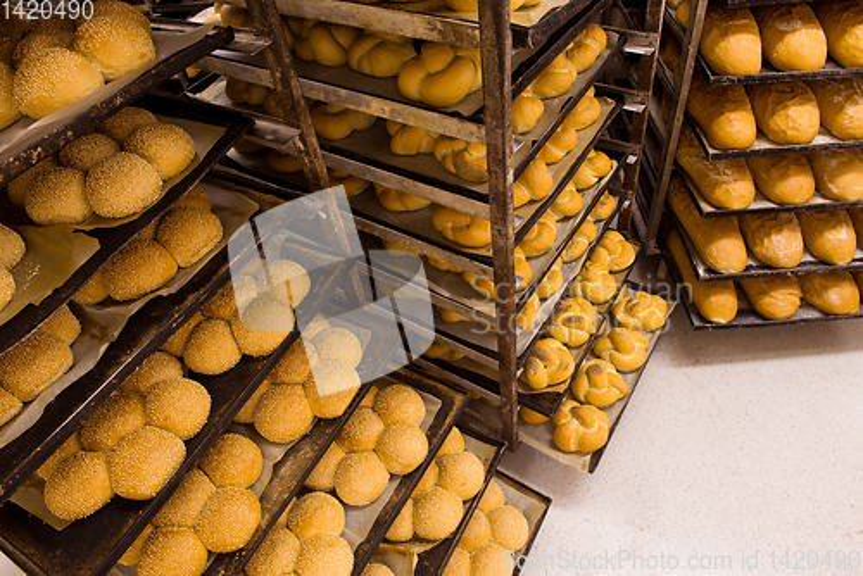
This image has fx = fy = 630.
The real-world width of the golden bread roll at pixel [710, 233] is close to 3.8 inches.
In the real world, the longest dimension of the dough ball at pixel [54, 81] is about 3.3 inches.
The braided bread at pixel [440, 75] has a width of 4.2 inches.
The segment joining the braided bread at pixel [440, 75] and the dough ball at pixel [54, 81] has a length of 17.0 inches.
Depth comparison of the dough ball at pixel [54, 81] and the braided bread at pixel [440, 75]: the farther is the braided bread.
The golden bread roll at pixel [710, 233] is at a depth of 50.4 inches.
